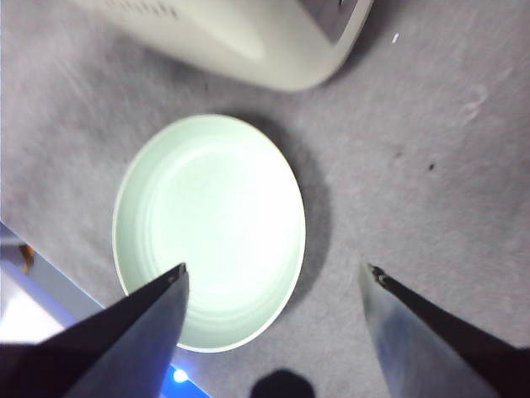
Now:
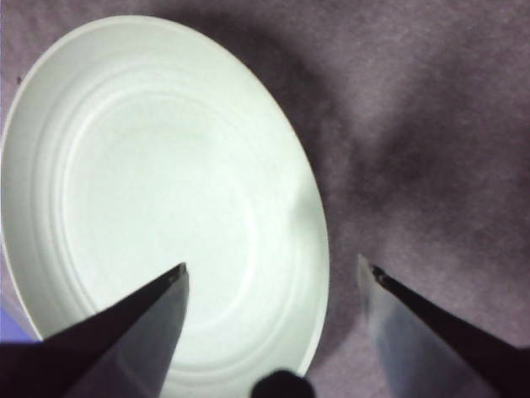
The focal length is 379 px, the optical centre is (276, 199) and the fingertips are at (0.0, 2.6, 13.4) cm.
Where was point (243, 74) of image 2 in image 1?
[268, 144]
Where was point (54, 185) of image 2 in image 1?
[146, 215]
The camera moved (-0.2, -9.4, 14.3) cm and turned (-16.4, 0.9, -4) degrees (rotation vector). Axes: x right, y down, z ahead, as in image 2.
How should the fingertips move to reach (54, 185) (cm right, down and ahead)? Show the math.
In image 1: (146, 215)
Lens distortion: small
With the camera's turn undone = (146, 215) rotated by (16.4, -0.9, 4) degrees = (138, 95)
Shift in y = 95 − 185 = -90 px
Pixels from centre = 95 − 199 = -104 px
Depth = (focal length × move down − pixels from centre × move ahead) ÷ shift = (379 × (-9.4) − (-104) × 14.3) ÷ (-90) = (-3562.6 − (-1487.2)) ÷ (-90) = -2075.4 ÷ (-90) = 23.1 cm
Right of the camera = (x − centre x) × depth ÷ focal length = (54 − 276) × 23.1 ÷ 379 = -13.5 cm
Down from the camera = (y − centre y) × depth ÷ focal length = (185 − 199) × 23.1 ÷ 379 = -0.9 cm
From the fingertips = (right, down, depth) − fingertips = (-13.5, -0.9, 23.1) − (0.0, 2.6, 13.4) = (-13.5, -3.5, 9.7) cm
Between the fingers? no
